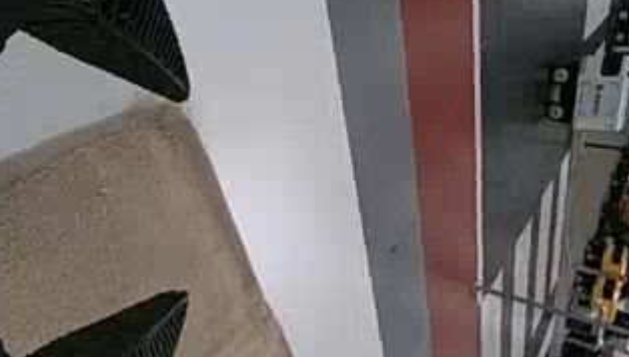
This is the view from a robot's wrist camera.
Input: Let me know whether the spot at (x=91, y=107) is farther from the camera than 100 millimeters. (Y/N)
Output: Y.
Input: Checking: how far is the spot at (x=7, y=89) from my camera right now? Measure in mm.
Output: 203 millimeters.
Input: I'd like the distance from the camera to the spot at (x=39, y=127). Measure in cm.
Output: 21.3 centimeters.
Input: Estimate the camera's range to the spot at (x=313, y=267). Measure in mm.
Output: 385 millimeters.
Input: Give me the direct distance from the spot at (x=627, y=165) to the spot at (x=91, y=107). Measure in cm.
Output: 1014.2 centimeters.
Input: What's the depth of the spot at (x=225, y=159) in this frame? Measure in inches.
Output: 11.7 inches.
